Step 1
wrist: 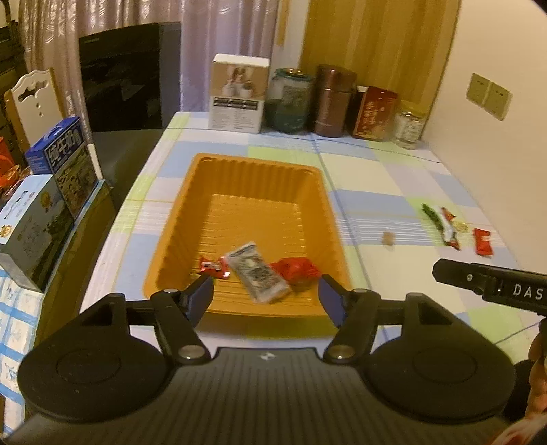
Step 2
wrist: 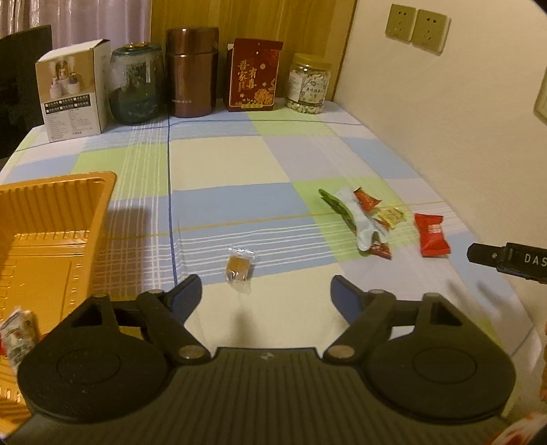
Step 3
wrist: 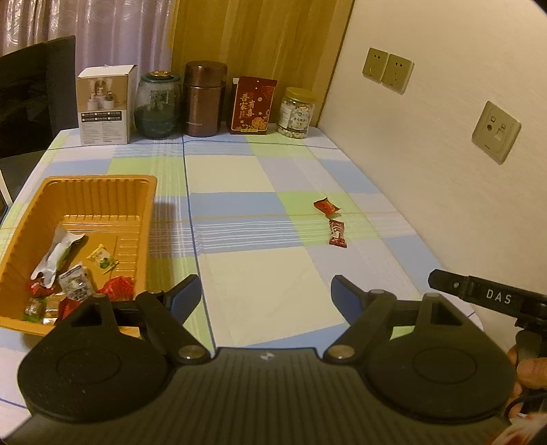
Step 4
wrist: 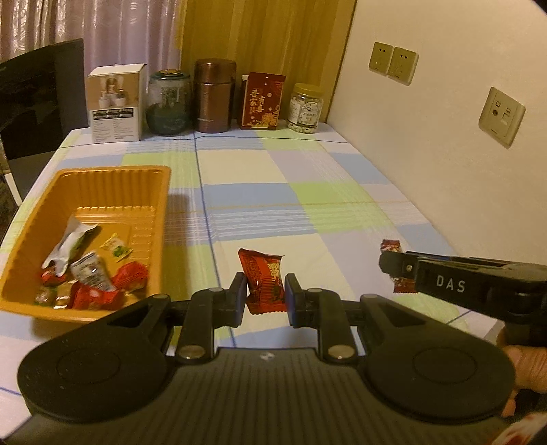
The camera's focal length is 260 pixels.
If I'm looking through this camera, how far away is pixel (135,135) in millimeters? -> 560 mm
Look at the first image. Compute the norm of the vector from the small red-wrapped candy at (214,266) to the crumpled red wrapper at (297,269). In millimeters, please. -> 104 mm
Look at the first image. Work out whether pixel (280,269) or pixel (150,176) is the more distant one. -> pixel (150,176)
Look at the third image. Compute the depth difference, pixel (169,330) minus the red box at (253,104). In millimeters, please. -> -574 mm
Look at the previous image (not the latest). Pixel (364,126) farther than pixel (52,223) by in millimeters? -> 341 mm
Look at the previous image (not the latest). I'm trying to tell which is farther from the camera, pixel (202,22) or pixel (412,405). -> pixel (202,22)
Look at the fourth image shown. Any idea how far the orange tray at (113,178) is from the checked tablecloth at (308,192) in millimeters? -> 365 mm
